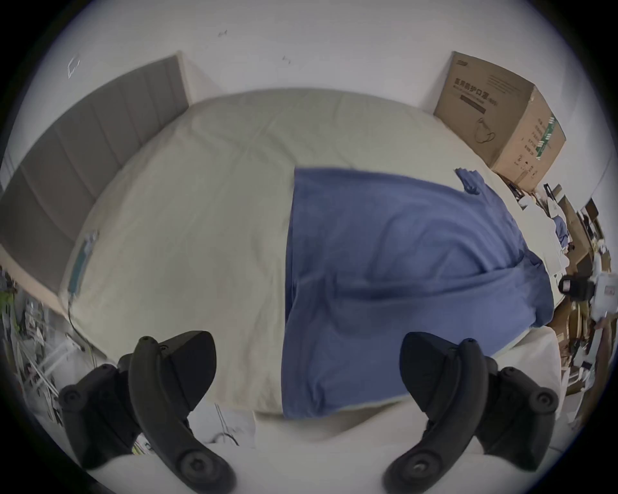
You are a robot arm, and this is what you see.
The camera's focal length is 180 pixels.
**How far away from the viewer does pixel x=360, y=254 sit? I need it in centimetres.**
23.3 cm

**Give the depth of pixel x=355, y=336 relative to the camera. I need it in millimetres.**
180 mm

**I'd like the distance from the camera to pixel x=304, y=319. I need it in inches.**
7.5 in

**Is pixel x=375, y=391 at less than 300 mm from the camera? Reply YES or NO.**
YES

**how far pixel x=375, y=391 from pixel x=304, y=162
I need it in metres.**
0.385 m

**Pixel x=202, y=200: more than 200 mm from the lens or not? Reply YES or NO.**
YES

